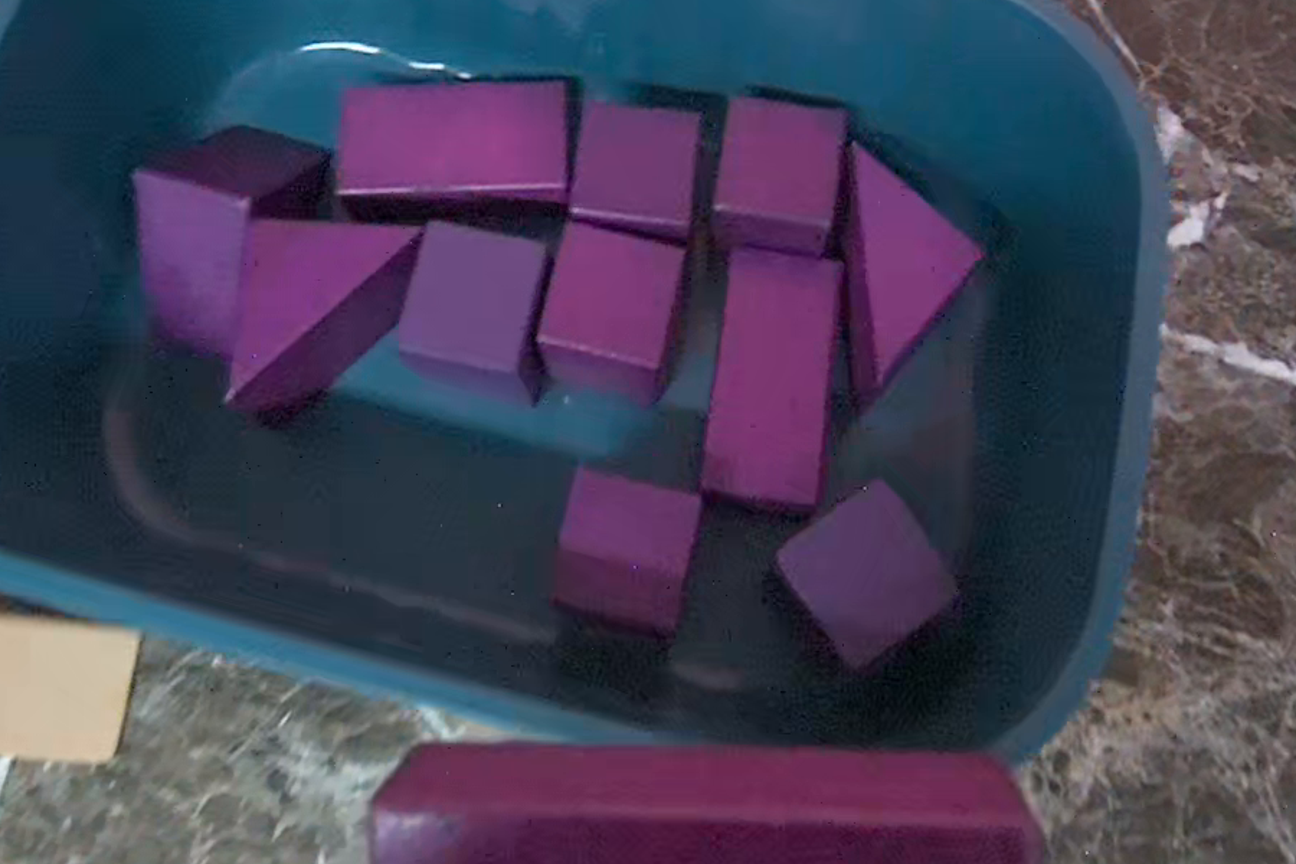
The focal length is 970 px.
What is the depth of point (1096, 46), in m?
0.201
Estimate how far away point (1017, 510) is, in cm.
21.9
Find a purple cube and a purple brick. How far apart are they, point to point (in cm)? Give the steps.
Purple cube: at (866, 575), depth ~ 20.8 cm
Purple brick: at (769, 402), depth ~ 23.2 cm
Gap in the image plane ~ 4.0 cm
Depth gap = 23.2 - 20.8 = 2.4 cm
Distance = sqrt(gap in the image plane**2 + depth gap**2) = sqrt(4.0**2 + 2.4**2) = 4.7 cm
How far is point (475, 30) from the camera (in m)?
0.255
